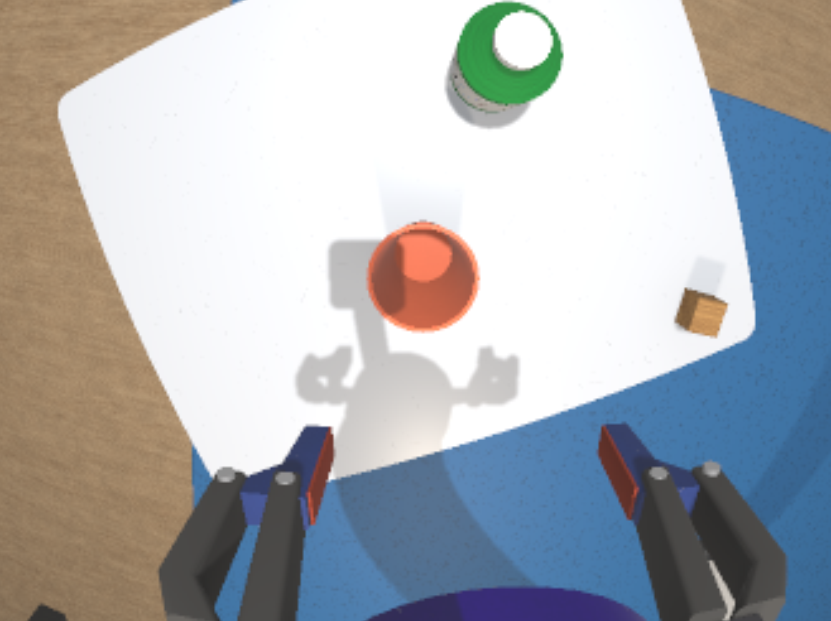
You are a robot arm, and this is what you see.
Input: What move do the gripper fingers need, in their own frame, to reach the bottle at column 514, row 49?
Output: Move 3.1 centimetres right, 13.0 centimetres up and 15.2 centimetres forward.
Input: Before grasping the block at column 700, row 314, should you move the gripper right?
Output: Yes.
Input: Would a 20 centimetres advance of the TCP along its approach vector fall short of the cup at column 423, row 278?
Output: Yes.
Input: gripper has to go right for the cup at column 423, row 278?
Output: No.
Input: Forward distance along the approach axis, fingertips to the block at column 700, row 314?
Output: Approx. 25.9 centimetres.
